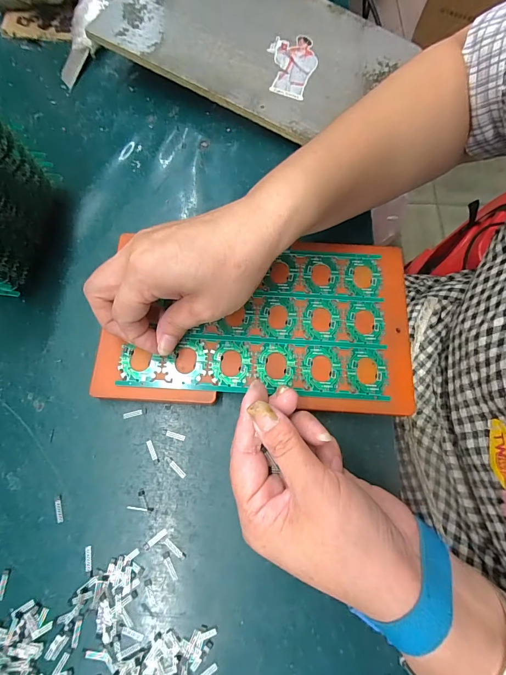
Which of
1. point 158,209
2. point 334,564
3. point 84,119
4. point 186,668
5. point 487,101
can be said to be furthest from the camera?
point 84,119

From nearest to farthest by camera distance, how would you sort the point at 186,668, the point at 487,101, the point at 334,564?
the point at 334,564 → the point at 186,668 → the point at 487,101

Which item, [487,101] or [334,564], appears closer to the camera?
[334,564]

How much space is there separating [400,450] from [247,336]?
170mm

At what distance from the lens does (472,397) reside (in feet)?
0.71

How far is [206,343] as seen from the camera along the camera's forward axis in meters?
0.26

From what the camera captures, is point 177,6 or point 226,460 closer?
point 226,460

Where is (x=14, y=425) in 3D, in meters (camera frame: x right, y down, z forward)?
(-0.182, 0.067, 0.257)

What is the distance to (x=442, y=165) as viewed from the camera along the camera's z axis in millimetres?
277

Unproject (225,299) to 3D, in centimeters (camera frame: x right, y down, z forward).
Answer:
(-1.7, -2.4, 20.8)

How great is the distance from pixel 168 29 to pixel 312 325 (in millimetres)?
333

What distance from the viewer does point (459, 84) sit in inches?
9.39

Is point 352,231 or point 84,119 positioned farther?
point 84,119

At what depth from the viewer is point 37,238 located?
0.29 metres

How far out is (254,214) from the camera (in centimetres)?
20.1

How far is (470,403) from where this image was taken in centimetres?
21.9

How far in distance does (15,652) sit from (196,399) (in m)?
0.19

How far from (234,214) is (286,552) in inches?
7.38

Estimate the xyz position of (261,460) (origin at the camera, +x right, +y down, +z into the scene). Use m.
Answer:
(0.005, 0.072, 0.197)

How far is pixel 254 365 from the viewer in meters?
0.26

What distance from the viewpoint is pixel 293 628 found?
0.22m

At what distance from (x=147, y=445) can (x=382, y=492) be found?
165 millimetres

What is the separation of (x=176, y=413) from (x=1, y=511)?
138mm
